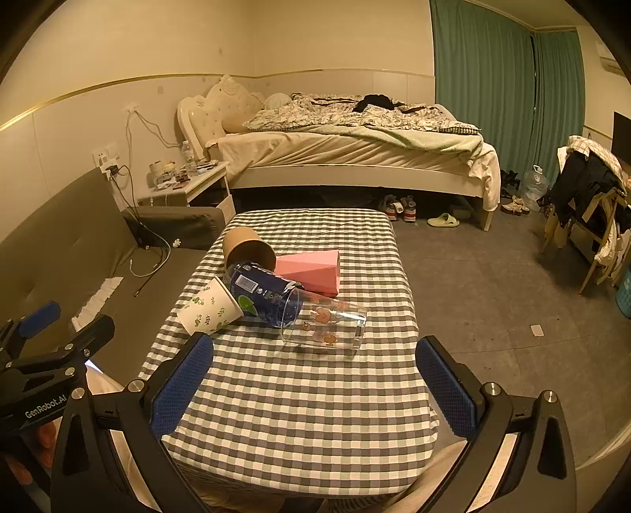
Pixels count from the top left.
Give the depth of pixel 413,446 relative to the camera. I need it in cm. Format: JSON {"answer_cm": 19.0}
What's nearer the camera in this picture, pixel 314,325 or pixel 428,172? Format: JSON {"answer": "pixel 314,325"}
Judging by depth only, is pixel 398,399 nearer to the viewer than pixel 275,58? Format: JSON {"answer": true}
Work out how far pixel 301,275 is from the camera's viewpoint. I need it in cm. Format: JSON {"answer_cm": 35.3}
Give the depth of pixel 253,285 relative to the camera. I need it in cm. Format: JSON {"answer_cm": 31.8}
